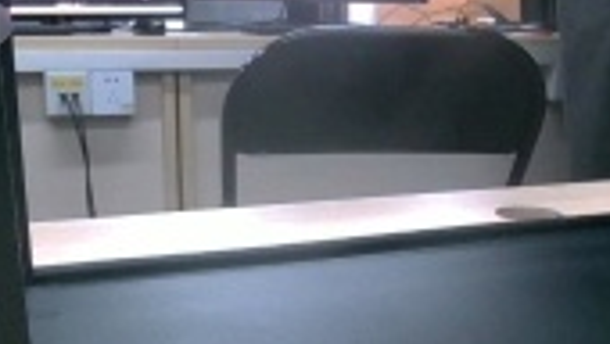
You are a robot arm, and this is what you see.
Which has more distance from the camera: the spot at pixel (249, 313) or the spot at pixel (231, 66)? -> The spot at pixel (231, 66) is further.
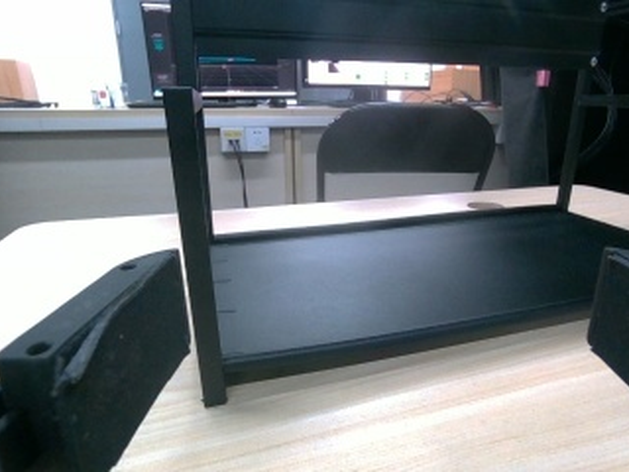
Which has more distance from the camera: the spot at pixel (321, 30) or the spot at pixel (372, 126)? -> The spot at pixel (372, 126) is further.
